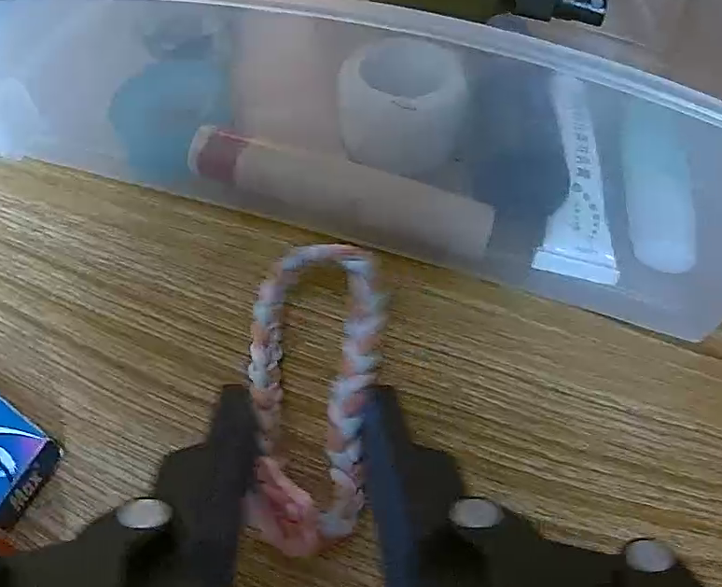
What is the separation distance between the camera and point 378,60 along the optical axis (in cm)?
10.2

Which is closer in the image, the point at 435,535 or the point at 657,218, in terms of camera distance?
the point at 435,535

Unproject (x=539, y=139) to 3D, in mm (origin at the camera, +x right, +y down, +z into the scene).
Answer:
(36, -30, 107)

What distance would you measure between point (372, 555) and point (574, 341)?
2.91 inches

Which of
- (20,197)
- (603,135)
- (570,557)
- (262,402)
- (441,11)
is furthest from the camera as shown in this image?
(441,11)

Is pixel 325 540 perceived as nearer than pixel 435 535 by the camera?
No

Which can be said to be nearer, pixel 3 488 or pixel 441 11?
pixel 3 488

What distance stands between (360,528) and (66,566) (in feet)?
0.224

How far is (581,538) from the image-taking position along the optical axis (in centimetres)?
11.6

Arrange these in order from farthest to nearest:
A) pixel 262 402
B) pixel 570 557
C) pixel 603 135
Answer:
pixel 262 402, pixel 603 135, pixel 570 557

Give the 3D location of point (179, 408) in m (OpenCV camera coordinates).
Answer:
(-0.043, 0.028, 0.131)

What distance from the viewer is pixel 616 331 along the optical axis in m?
0.145

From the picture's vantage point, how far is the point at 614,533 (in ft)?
0.379

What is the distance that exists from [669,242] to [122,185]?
158 mm

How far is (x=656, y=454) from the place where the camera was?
126 mm

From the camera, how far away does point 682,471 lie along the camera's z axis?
4.85 inches

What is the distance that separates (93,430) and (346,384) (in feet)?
0.205

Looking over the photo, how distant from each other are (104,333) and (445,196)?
0.094 meters

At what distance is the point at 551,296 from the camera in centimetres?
15.0

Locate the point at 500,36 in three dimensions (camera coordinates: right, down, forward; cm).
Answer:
(2.5, -4.4, 9.2)

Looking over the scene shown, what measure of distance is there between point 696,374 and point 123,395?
0.150 meters

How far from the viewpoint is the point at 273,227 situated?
0.530 ft

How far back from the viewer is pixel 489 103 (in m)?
0.103
